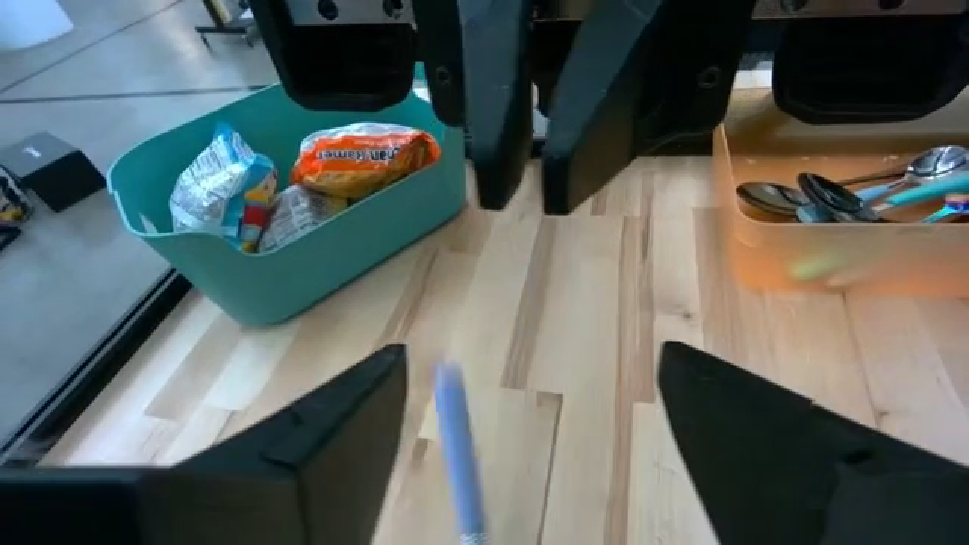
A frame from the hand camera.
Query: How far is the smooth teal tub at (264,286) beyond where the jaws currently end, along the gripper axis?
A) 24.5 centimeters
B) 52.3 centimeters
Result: A) 24.5 centimeters
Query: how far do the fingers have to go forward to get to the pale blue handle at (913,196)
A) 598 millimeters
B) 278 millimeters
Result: B) 278 millimeters
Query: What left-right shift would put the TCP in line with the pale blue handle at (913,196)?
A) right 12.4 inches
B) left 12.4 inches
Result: A) right 12.4 inches
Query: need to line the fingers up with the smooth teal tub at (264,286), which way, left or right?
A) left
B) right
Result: A) left
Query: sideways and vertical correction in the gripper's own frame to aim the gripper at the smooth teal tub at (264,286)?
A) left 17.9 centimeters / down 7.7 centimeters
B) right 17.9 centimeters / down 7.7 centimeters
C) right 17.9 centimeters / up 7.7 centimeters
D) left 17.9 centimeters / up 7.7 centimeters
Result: A) left 17.9 centimeters / down 7.7 centimeters
